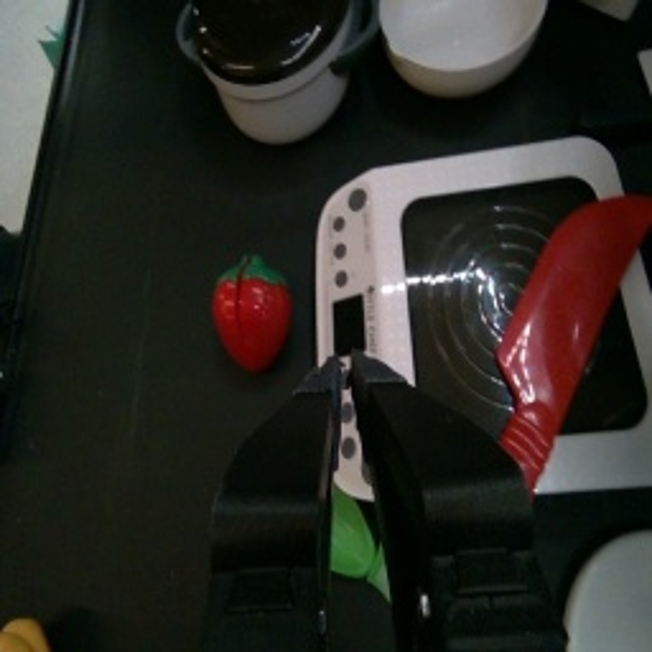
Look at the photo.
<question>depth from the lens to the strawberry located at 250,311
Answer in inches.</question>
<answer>around 9.1 inches</answer>
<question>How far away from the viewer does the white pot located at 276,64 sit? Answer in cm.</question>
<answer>around 26.4 centimetres</answer>
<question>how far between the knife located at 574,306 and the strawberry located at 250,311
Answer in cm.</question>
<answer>around 17.6 centimetres</answer>
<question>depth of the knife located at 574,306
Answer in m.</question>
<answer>around 0.209 metres</answer>
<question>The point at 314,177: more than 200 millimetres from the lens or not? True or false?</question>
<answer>true</answer>
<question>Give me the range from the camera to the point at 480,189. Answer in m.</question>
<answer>around 0.243 metres</answer>
